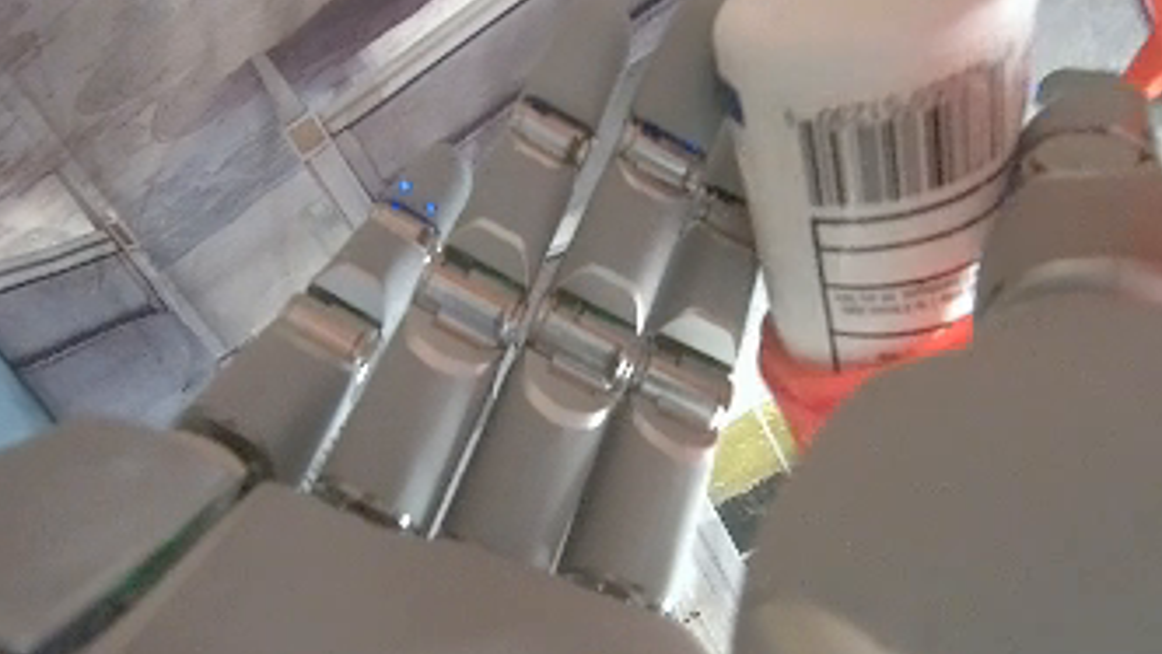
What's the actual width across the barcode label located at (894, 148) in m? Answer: Roughly 0.011 m.
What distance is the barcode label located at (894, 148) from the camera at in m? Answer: Around 0.091 m.
